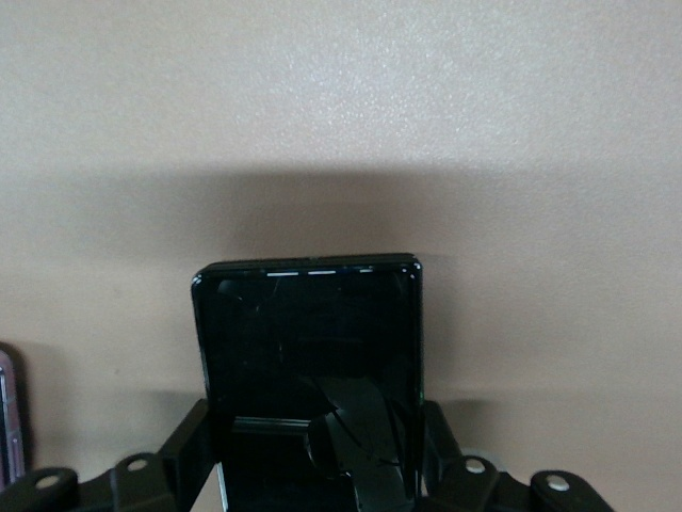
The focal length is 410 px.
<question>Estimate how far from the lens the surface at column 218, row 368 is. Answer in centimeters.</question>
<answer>13.2 centimeters.</answer>
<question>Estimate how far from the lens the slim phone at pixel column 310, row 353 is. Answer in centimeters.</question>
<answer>12.9 centimeters.</answer>
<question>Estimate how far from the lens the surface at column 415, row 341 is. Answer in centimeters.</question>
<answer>12.7 centimeters.</answer>
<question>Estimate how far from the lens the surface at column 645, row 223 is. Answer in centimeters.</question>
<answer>12.4 centimeters.</answer>
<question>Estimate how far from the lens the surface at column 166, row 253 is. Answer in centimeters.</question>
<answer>13.4 centimeters.</answer>
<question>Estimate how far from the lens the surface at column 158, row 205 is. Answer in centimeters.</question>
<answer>13.0 centimeters.</answer>
